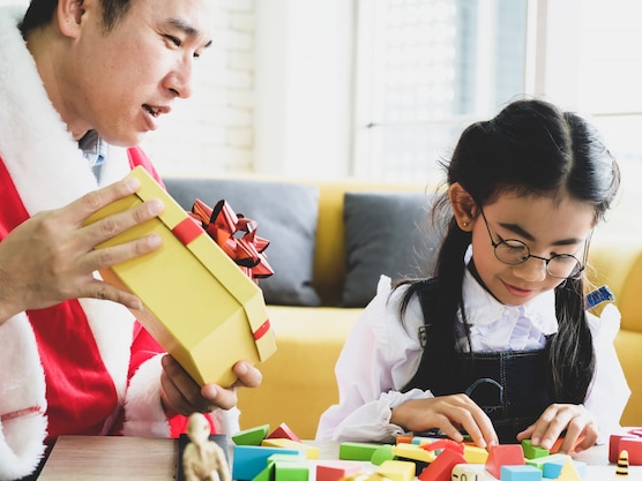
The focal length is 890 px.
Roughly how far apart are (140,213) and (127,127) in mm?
449

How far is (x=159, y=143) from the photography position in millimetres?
4432

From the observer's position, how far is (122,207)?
0.92m

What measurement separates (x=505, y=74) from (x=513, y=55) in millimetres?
104

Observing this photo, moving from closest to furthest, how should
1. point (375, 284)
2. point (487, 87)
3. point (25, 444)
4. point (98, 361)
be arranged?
point (25, 444) < point (98, 361) < point (375, 284) < point (487, 87)

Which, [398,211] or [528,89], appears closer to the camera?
[398,211]

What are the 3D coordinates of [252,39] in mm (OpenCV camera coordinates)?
(-361, -1056, 4673)

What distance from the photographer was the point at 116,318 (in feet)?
4.06

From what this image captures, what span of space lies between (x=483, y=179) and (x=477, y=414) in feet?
1.36

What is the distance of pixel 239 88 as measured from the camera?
4.65 m

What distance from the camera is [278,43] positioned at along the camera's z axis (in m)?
4.53

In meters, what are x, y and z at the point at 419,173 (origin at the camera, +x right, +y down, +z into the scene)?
(0.52, -0.35, 4.69)

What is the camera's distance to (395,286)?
1.56 m

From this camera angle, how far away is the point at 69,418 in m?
1.20

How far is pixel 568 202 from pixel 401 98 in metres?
3.47

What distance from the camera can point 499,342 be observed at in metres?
1.48

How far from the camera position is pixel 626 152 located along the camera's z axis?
3680 millimetres

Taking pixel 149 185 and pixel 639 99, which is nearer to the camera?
pixel 149 185

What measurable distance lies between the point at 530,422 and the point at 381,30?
3638mm

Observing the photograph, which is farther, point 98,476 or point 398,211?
point 398,211

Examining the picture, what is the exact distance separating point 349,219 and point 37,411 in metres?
2.22

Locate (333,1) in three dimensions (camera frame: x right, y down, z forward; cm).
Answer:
(6, -126, 469)

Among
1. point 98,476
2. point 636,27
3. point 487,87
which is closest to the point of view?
point 98,476
